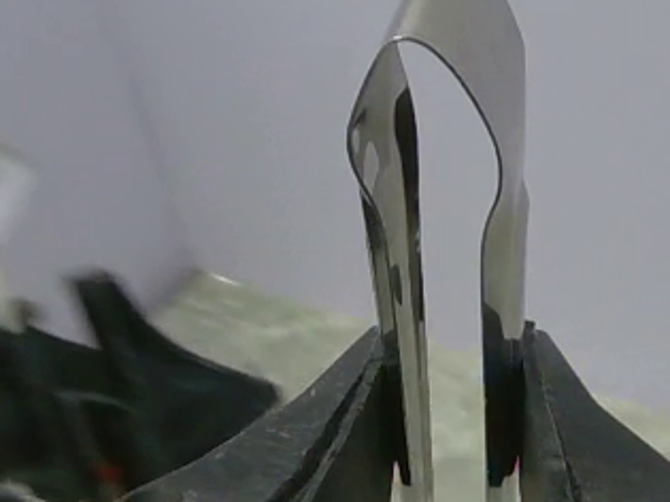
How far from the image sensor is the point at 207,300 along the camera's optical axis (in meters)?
0.873

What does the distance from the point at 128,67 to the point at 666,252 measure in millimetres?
532

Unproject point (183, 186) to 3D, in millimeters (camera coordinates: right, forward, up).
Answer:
(-147, 876, 65)

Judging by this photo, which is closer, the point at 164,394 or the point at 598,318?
the point at 164,394

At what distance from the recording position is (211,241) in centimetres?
89.5

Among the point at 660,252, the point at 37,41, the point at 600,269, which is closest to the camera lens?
the point at 660,252

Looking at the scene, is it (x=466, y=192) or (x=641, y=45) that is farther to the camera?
(x=466, y=192)

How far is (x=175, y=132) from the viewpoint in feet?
2.753

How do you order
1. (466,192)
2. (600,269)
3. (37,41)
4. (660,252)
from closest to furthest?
(660,252)
(600,269)
(466,192)
(37,41)

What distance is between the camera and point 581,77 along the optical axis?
0.533 meters

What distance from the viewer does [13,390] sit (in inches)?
13.77

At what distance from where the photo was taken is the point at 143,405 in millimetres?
351

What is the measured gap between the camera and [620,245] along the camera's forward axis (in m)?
0.583

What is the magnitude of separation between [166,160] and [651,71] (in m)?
0.518

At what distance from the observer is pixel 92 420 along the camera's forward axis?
0.354 m

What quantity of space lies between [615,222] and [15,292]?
526mm

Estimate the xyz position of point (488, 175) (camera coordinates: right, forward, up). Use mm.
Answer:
(116, 625, 57)

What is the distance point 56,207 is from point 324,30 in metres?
0.312

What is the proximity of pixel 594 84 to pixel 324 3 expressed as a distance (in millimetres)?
223

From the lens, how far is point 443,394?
69.1 cm

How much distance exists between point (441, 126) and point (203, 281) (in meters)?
0.372

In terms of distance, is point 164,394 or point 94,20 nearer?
point 164,394

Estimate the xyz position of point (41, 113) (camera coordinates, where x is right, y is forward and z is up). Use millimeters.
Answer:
(-250, 777, 119)
